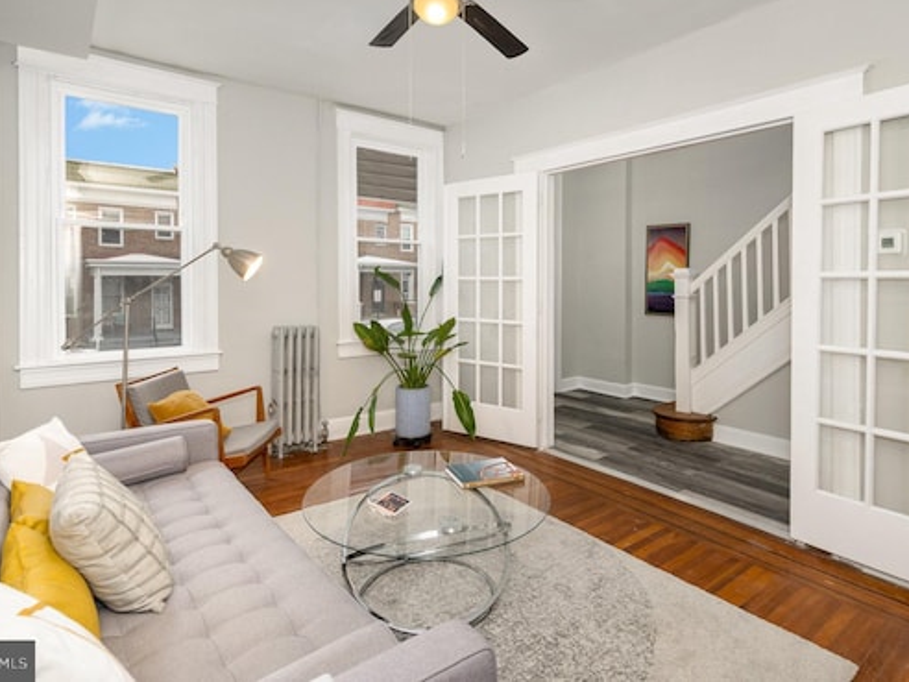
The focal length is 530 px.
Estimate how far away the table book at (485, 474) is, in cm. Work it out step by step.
Endpoints: (450, 476), (522, 470)
Physical span: about 34.7 cm
Span in the image = sqrt((522 - 450)^2 + (476 - 470)^2) = 72 px
Distance = focal length * physical span / span in the image = 530 * 34.7 / 72 = 255.4 cm
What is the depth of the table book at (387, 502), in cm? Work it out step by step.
Endpoints: (369, 502), (410, 502)
Physical span: about 18.1 cm
Span in the image = 410 - 369 = 41 px
Distance = focal length * physical span / span in the image = 530 * 18.1 / 41 = 234.0 cm
